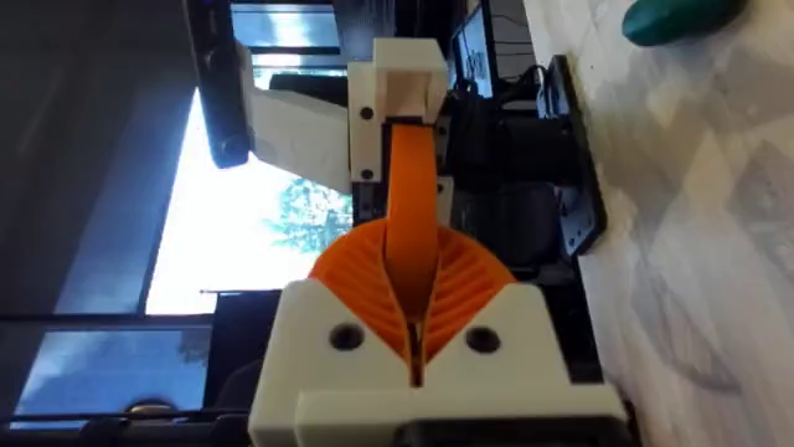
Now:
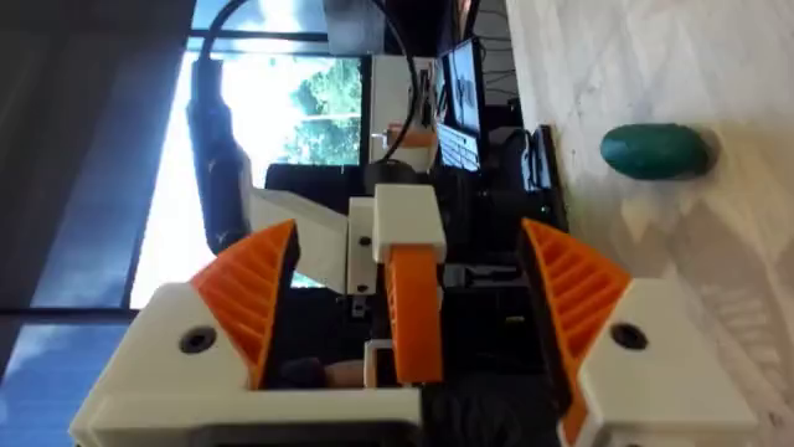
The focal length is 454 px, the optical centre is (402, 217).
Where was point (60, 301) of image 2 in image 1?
[81, 307]
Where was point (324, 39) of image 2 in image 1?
[336, 51]
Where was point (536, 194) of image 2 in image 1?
[555, 119]
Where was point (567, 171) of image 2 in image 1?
[586, 90]
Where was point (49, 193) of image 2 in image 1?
[71, 204]
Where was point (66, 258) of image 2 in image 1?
[87, 268]
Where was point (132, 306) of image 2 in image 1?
[147, 311]
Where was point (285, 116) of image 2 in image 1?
hidden
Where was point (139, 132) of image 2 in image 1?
[158, 144]
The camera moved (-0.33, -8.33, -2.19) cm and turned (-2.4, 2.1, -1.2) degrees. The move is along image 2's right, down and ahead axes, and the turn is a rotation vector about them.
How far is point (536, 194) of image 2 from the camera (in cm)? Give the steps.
Match in image 1: (555, 119)
Lens distortion: small
Without the rotation = (555, 119) rotated by (2.4, -2.1, 1.2) degrees = (540, 103)
Disparity in y = 103 - 194 = -91 px
Pixels from centre = 103 - 217 = -114 px
Depth = (focal length * move down - pixels from centre * move ahead) / disparity = (454 * (-8.33) - (-114) * (-2.19)) / (-91) = (-3781.82 - 249.66) / (-91) = -4031.48 / (-91) = 44.3 cm
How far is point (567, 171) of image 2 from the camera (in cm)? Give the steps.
Match in image 1: (586, 90)
Lens distortion: small
Without the rotation = (586, 90) rotated by (2.4, -2.1, 1.2) degrees = (572, 75)
Disparity in y = 75 - 171 = -96 px
Pixels from centre = 75 - 217 = -142 px
Depth = (focal length * move down - pixels from centre * move ahead) / disparity = (454 * (-8.33) - (-142) * (-2.19)) / (-96) = (-3781.82 - 310.98) / (-96) = -4092.8 / (-96) = 42.6 cm
